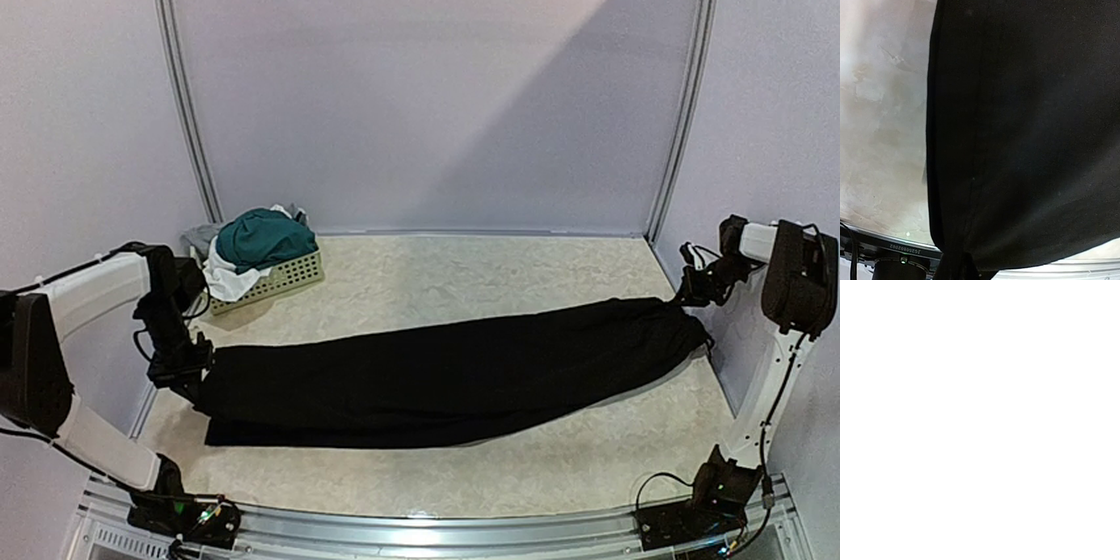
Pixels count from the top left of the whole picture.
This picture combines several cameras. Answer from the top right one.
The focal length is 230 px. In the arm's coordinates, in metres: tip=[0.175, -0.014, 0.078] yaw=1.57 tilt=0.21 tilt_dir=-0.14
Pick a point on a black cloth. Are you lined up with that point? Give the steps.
Black cloth: at (1043, 122)
Going straight down, the gripper lands at: (959, 163)
Error right in the image: about 0.051 m
Error up in the image: about 0.031 m
Image right, in the arm's axes = (cos(yaw), sin(yaw)) = (cos(1.57), sin(1.57)) = (0.001, 1.000)
Image up, in the arm's axes = (-sin(yaw), cos(yaw)) = (-1.000, 0.001)
Move = error right * image right + error up * image up = 0.051 * (0.001, 1.000) + 0.031 * (-1.000, 0.001) = (-0.031, 0.051) m
New position = tip + move = (0.175, -0.014) + (-0.031, 0.051) = (0.144, 0.037) m
Length of the move = sqrt((-0.031)^2 + 0.051^2) = 0.060 m
Lined up (within 0.02 m)? 0.060 >= 0.02, so no
